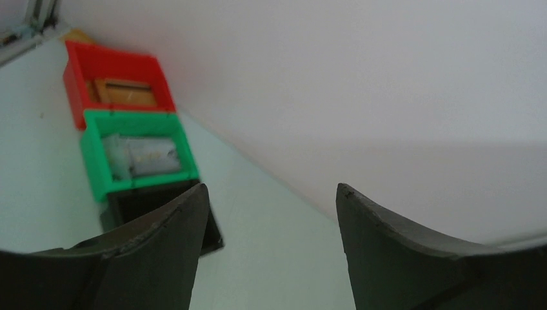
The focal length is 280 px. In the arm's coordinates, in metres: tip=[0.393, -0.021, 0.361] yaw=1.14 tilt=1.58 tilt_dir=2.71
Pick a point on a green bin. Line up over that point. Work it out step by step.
Green bin: pixel (129, 120)
Spot straight below the gripper: (85, 301)
Offset right in the picture: about -0.051 m, after correcting for the viewing angle (in raw pixels, the point is right of the landing spot)
Offset up in the picture: about 0.234 m
Picture right, in the arm's axes = (cos(yaw), sin(yaw)) = (cos(1.14), sin(1.14)) = (0.418, 0.909)
Picture up, in the arm's axes = (-sin(yaw), cos(yaw)) = (-0.909, 0.418)
Move = offset right * picture right + offset up * picture up = -0.051 * (0.418, 0.909) + 0.234 * (-0.909, 0.418) = (-0.234, 0.051) m
New position = tip + move = (0.393, -0.021) + (-0.234, 0.051) = (0.159, 0.030) m
Length of the move = sqrt((-0.234)^2 + 0.051^2) = 0.239 m
Lined up already (within 0.02 m)? 0.239 >= 0.02, so no
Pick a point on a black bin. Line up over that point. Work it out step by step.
Black bin: pixel (148, 196)
Spot straight below the gripper: (85, 301)
Offset right in the picture: about 0.013 m
Offset up in the picture: about 0.127 m
Picture right, in the arm's axes = (cos(yaw), sin(yaw)) = (cos(1.14), sin(1.14)) = (0.418, 0.909)
Picture up, in the arm's axes = (-sin(yaw), cos(yaw)) = (-0.909, 0.418)
Move = offset right * picture right + offset up * picture up = 0.013 * (0.418, 0.909) + 0.127 * (-0.909, 0.418) = (-0.110, 0.065) m
New position = tip + move = (0.393, -0.021) + (-0.110, 0.065) = (0.283, 0.044) m
Length of the move = sqrt((-0.110)^2 + 0.065^2) = 0.128 m
Lined up already (within 0.02 m)? 0.128 >= 0.02, so no
